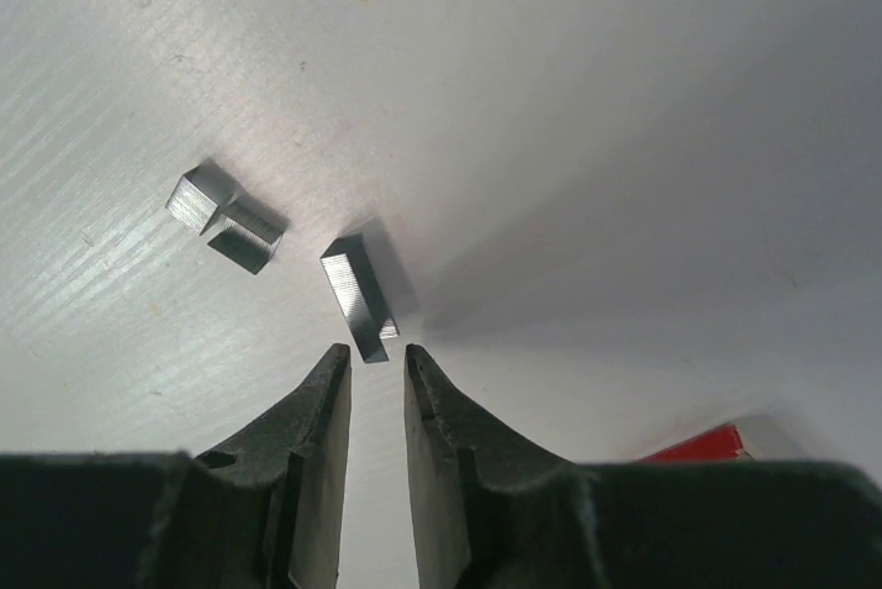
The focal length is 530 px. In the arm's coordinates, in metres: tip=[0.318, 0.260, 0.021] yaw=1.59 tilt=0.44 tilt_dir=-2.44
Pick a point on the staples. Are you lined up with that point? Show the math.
Staples: at (358, 299)
Going straight down, the gripper lands at: (379, 346)
Error right in the image ≈ -0.006 m
Error up in the image ≈ 0.014 m
Image right, in the arm's axes = (cos(yaw), sin(yaw)) = (cos(1.59), sin(1.59)) = (-0.019, 1.000)
Image up, in the arm's axes = (-sin(yaw), cos(yaw)) = (-1.000, -0.019)
Move = error right · image right + error up · image up = -0.006 · (-0.019, 1.000) + 0.014 · (-1.000, -0.019) = (-0.014, -0.006) m
Target = tip + move = (0.318, 0.260) + (-0.014, -0.006) = (0.304, 0.254) m
Distance to move = √((-0.014)² + (-0.006)²) = 0.015 m
Lined up (within 0.02 m)? 0.015 < 0.02, so yes
